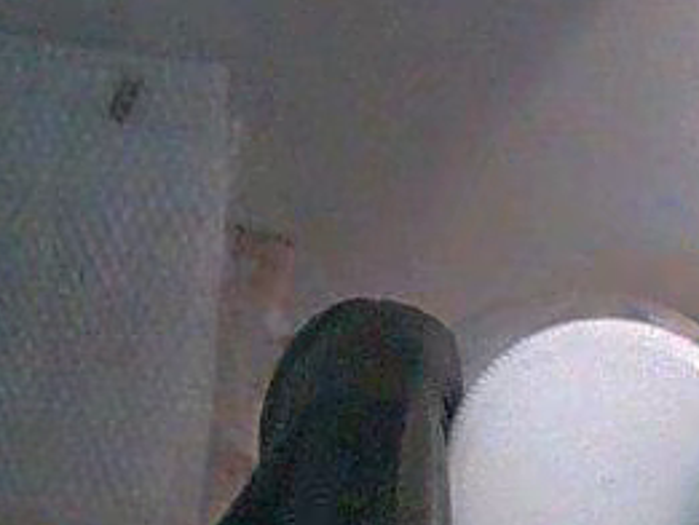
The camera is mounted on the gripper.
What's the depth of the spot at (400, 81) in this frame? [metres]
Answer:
0.618 metres
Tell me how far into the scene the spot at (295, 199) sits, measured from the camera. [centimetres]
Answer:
63.5 centimetres
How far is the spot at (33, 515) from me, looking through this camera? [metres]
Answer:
0.695 metres
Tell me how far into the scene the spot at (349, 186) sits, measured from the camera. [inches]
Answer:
24.8 inches
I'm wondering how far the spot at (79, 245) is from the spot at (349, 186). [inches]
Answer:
6.4 inches
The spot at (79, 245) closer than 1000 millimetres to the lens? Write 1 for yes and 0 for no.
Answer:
1
